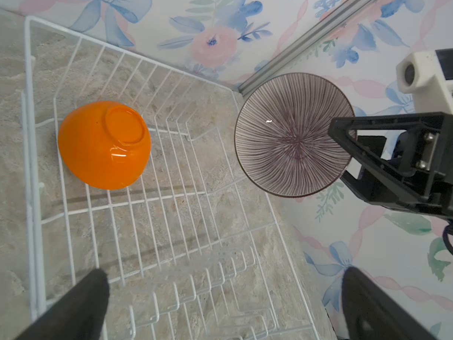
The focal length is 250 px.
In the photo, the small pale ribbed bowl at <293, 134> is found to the right of the gripper.
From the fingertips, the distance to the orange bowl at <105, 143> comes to 246 mm.
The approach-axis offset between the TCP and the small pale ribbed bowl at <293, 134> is 181 mm.
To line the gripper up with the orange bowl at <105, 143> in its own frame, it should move 137 mm to the left and 49 mm down.
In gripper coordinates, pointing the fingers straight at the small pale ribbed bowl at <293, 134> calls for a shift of 77 mm to the right and 31 mm down.
